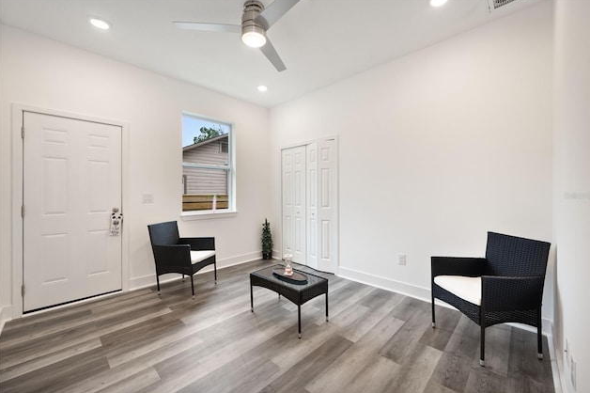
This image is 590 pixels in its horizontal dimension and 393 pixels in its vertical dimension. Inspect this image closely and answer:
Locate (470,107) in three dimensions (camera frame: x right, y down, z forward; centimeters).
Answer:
(189, -96, 261)

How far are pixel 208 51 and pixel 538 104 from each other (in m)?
3.53

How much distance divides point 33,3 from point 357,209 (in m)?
4.07

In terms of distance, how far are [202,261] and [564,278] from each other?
136 inches

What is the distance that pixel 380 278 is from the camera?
3.35m

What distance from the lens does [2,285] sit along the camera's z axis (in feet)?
8.23

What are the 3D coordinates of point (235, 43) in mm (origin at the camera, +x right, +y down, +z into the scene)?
(-693, -1776, 2837)

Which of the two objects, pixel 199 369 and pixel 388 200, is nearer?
pixel 199 369

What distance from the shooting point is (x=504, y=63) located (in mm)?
2402

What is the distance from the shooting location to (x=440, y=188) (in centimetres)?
283

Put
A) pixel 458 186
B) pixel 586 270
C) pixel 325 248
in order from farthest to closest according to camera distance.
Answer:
pixel 325 248
pixel 458 186
pixel 586 270

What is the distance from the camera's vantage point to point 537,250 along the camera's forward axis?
6.49 ft

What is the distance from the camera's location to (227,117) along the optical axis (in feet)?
14.3

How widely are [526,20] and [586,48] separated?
5.73ft

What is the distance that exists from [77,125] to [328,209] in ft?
11.4

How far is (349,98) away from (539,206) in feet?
8.45

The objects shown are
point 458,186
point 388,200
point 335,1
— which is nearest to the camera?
point 335,1

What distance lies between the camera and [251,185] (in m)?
4.73

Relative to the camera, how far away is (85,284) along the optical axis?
3.00 m

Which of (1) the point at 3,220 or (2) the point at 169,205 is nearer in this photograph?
(1) the point at 3,220

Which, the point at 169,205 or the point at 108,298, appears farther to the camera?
the point at 169,205

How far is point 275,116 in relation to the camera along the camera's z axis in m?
4.87

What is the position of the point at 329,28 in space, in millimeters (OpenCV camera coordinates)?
(363, -1777, 2577)
